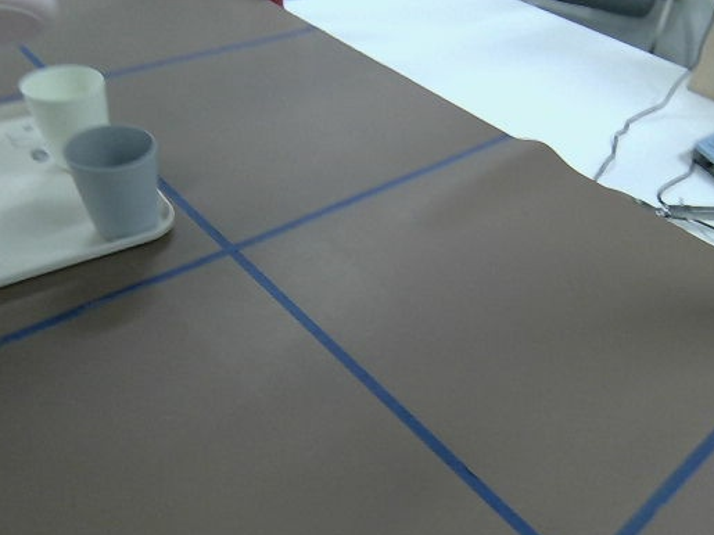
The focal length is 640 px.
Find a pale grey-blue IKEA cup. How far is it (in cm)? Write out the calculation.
Position in the image: (111, 150)
Opposite edges: (103, 126), (134, 233)
Span in pixels = sqrt((134 - 103)^2 + (233 - 126)^2) = 111 px
True span: about 9.8 cm
Depth = focal length * true span / span in pixels = 640 * 9.8 / 111 = 56.5 cm
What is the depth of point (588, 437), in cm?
46.8
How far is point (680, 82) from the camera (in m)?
1.202
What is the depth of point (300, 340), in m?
0.519
